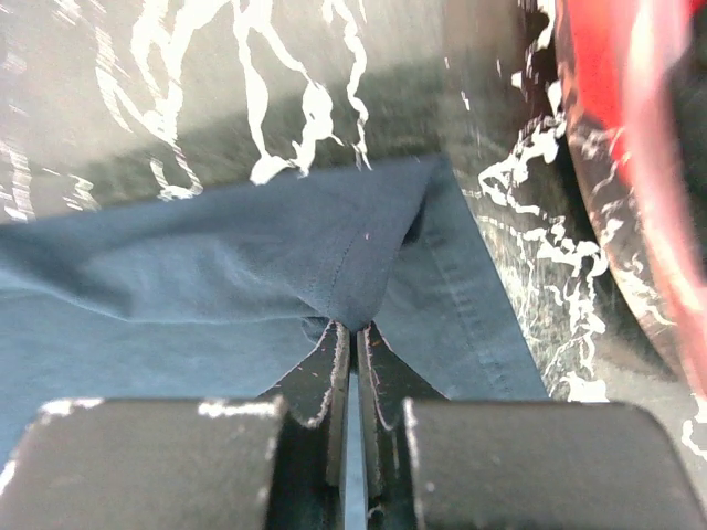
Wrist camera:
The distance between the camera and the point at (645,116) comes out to 0.07 meters.
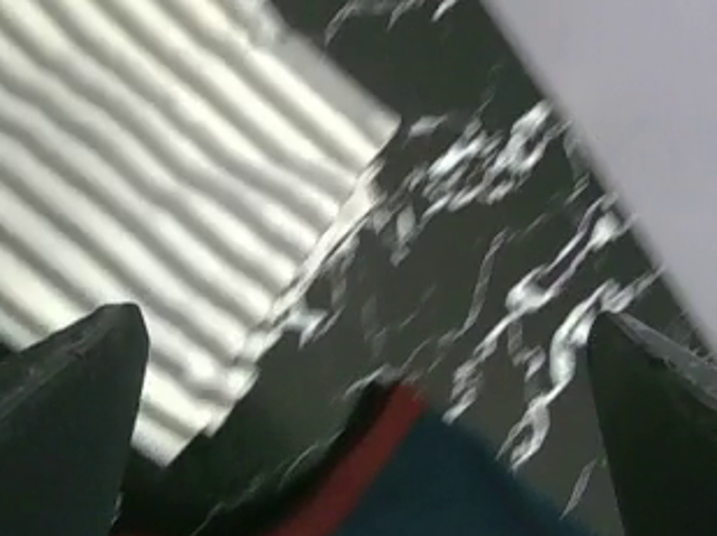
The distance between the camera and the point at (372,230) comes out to 0.46 meters.
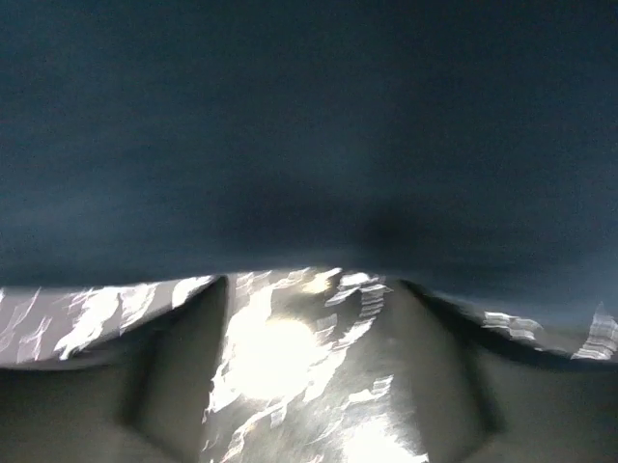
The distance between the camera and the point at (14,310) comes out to 0.37 meters.
